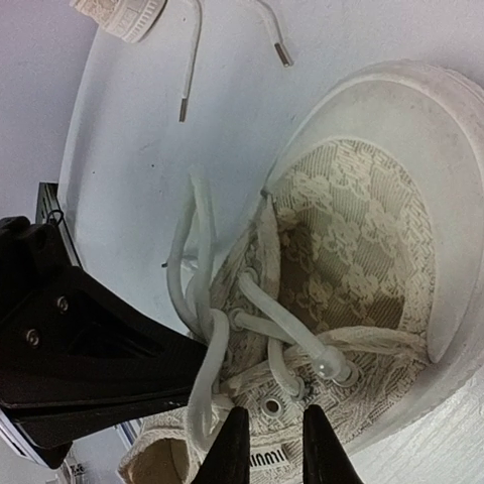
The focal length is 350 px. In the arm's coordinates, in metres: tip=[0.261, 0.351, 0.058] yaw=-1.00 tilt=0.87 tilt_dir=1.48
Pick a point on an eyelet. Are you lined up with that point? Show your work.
Eyelet: pixel (271, 405)
Spot straight below the gripper: (285, 417)
Offset right in the image: about -0.015 m
Offset up in the image: about -0.005 m, ignoring height (the point only appears above the landing spot because of the viewpoint)
Image right, in the arm's axes = (cos(yaw), sin(yaw)) = (cos(-1.00), sin(-1.00)) = (0.540, -0.841)
Image up, in the arm's axes = (-sin(yaw), cos(yaw)) = (0.841, 0.540)
Move = offset right * image right + offset up * image up = -0.015 * (0.540, -0.841) + (-0.005) * (0.841, 0.540) = (-0.012, 0.010) m
New position = tip + move = (0.261, 0.351) + (-0.012, 0.010) = (0.249, 0.361) m
Distance to move = sqrt((-0.012)^2 + 0.010^2) = 0.016 m
Lined up (within 0.02 m)? 0.016 < 0.02, so yes
